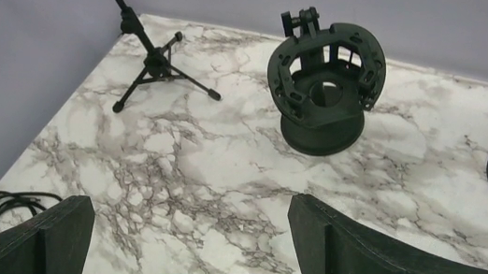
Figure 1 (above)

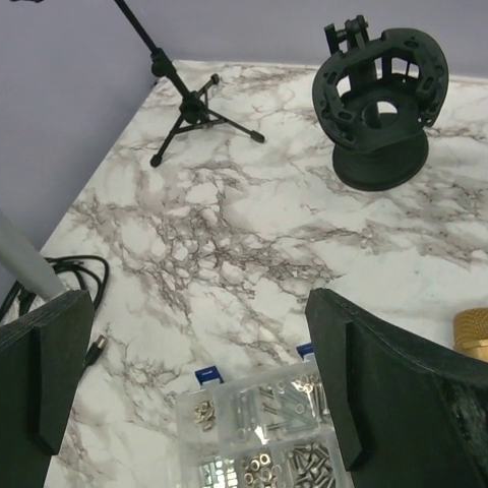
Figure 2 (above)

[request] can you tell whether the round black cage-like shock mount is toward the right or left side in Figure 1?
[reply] right
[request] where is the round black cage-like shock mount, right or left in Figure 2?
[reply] right
